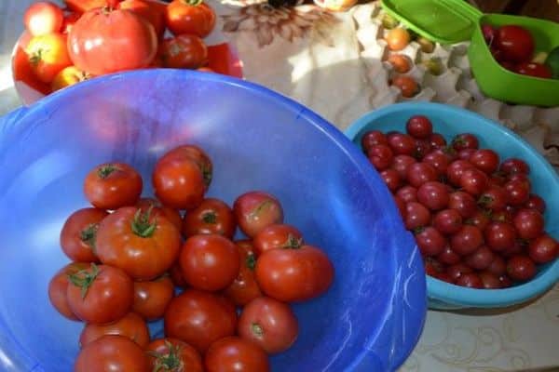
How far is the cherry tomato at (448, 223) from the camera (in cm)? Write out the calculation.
Endpoints: (433, 221), (462, 221)
True span ≈ 4.0 cm
Span in pixels = 462 - 433 = 29 px
Focal length ≈ 600 px
Depth = focal length * true span / span in pixels = 600 * 4.0 / 29 = 82.8 cm
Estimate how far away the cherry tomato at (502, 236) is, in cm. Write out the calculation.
Endpoints: (485, 237), (516, 237)
True span ≈ 4.4 cm
Span in pixels = 516 - 485 = 31 px
Depth = focal length * true span / span in pixels = 600 * 4.4 / 31 = 85.2 cm
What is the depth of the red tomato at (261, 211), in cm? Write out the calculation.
Endpoints: (237, 223), (279, 202)
True span ≈ 5.6 cm
Span in pixels = sqrt((279 - 237)^2 + (223 - 202)^2) = 47 px
Depth = focal length * true span / span in pixels = 600 * 5.6 / 47 = 71.5 cm
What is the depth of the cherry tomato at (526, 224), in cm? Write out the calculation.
Endpoints: (528, 208), (528, 239)
True span ≈ 4.5 cm
Span in pixels = 239 - 208 = 31 px
Depth = focal length * true span / span in pixels = 600 * 4.5 / 31 = 87.1 cm
